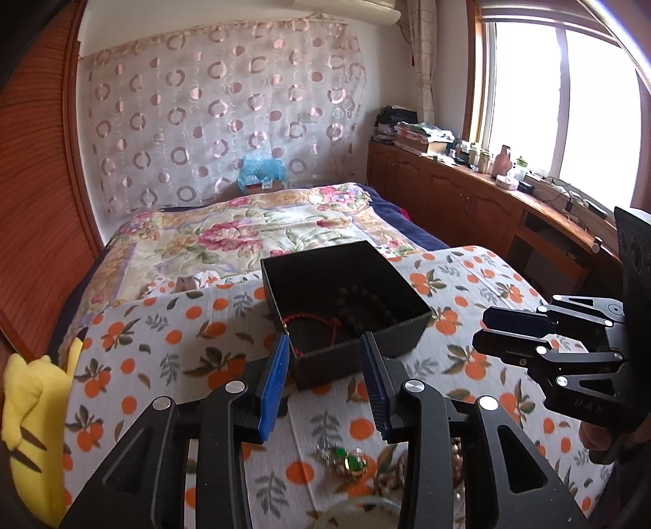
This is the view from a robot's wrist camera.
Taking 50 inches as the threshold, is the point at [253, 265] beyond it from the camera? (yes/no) no
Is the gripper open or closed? Open
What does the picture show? A bedroom seen from a gripper's camera, with an open black box holding beaded jewellery on a table covered in orange-patterned cloth, a floral bed behind it, and a wooden counter by a window.
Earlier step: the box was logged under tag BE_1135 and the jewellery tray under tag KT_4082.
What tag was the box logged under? The box was logged under tag BE_1135.
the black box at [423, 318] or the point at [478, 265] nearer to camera the black box at [423, 318]
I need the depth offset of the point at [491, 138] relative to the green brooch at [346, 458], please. 50.9 inches
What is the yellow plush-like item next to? The bed
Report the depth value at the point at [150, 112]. 46.7 inches
